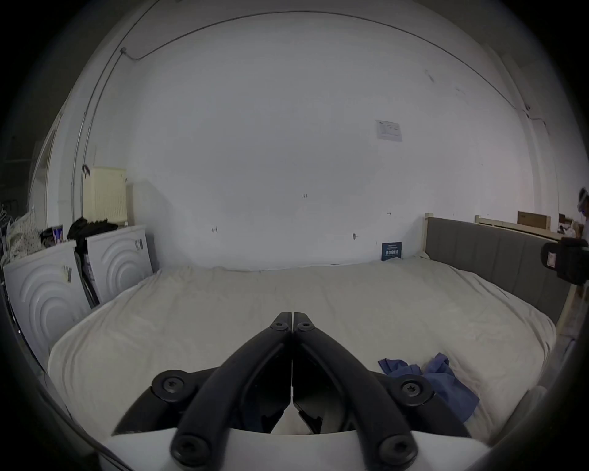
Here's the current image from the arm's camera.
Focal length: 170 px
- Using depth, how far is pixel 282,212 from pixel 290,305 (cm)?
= 65.7
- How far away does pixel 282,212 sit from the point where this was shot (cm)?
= 114.9
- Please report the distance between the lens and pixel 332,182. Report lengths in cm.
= 111.6
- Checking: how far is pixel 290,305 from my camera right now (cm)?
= 66.4
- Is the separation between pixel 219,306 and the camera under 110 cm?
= yes
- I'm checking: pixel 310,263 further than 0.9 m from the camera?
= yes
